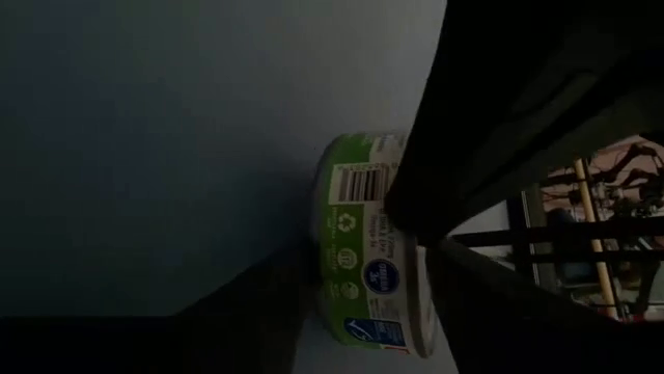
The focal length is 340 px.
Given the spot at pixel (107, 231) and the spot at pixel (226, 267), the farther one from the lens is the spot at pixel (226, 267).
The tin located at (368, 261) has a depth from the camera of 9.5cm.
In this image, the depth of the spot at pixel (217, 286) is roughly 10.9cm.
Looking through the camera, the spot at pixel (381, 106) is about 21.6cm away.
Seen from the camera, the spot at pixel (405, 262) lies at a depth of 9.3cm.
